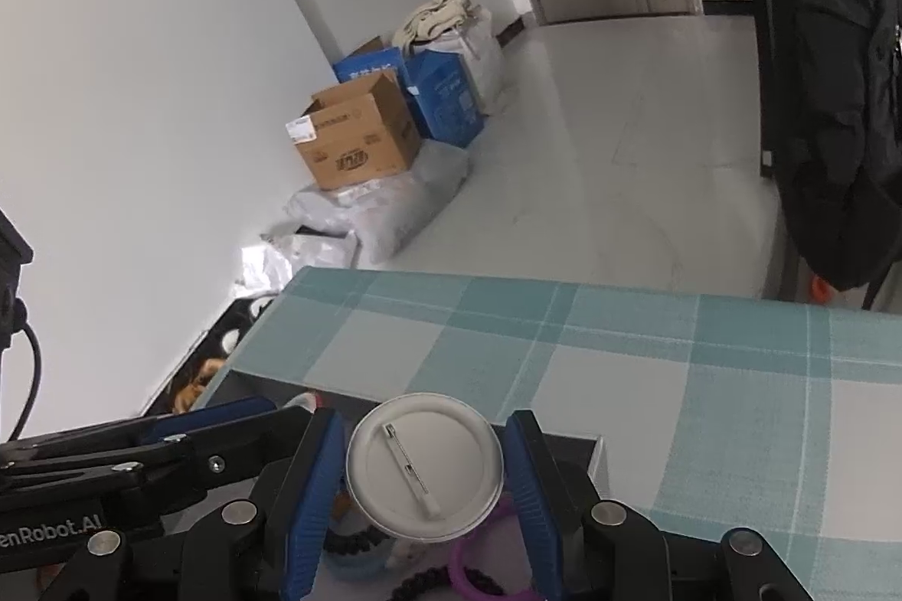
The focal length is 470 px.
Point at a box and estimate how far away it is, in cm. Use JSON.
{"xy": [357, 132], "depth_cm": 107.3}
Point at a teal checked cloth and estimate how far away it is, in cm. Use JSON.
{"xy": [795, 422], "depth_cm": 15.2}
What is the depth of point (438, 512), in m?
0.11
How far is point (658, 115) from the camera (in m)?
1.16
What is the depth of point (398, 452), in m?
0.12
